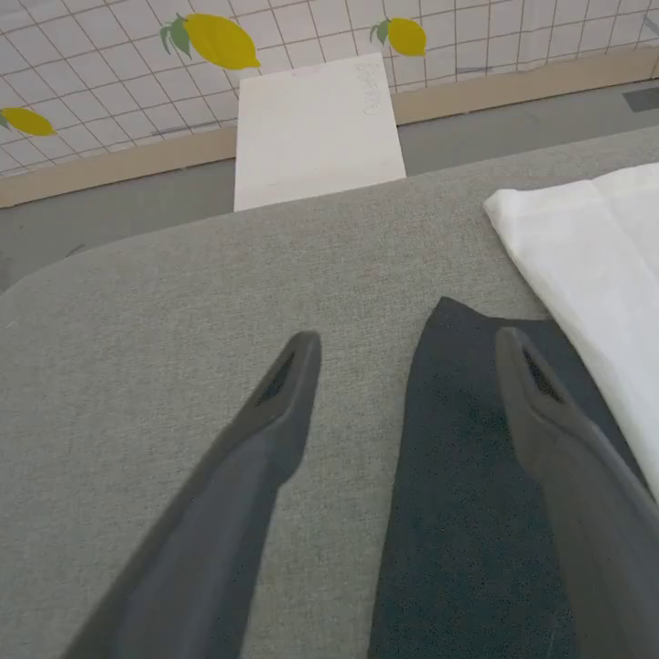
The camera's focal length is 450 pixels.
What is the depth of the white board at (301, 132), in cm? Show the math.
Real size ≈ 22.0 cm
Edges: (237, 146), (394, 114)
Apparent size = √((394 - 237)² + (146 - 114)²) = 160 px
Depth = focal length · real size / apparent size = 450 · 22.0 / 160 = 61.9 cm
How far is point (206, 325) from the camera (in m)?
0.244
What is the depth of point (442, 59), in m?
0.692
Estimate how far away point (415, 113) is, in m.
0.773
